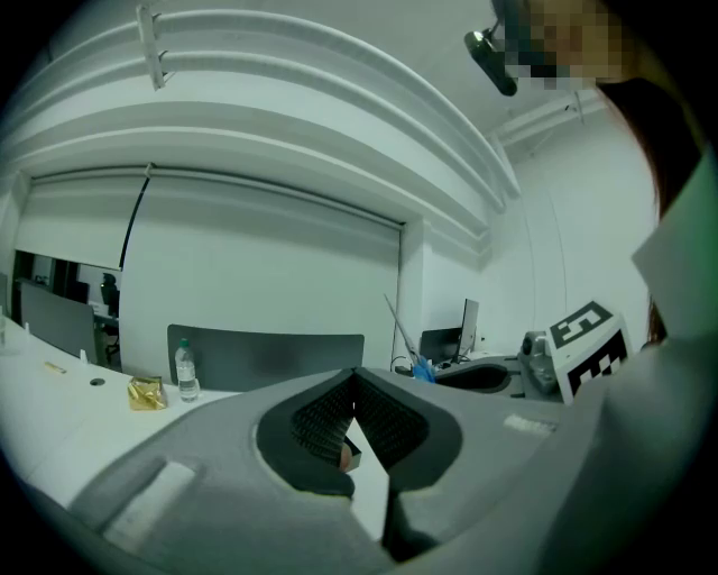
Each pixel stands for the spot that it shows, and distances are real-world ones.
the point at [431, 209] to the point at [351, 233] dist ... 27.6 inches
the point at [343, 195] to the point at [201, 238] dist ... 33.9 inches
the point at [272, 352] to the point at [264, 374] dist ... 3.9 inches
range to the point at [264, 374] ... 22.6 inches
the point at [272, 352] camera depth ... 23.4 inches
depth at the point at [258, 243] ... 32.6 inches
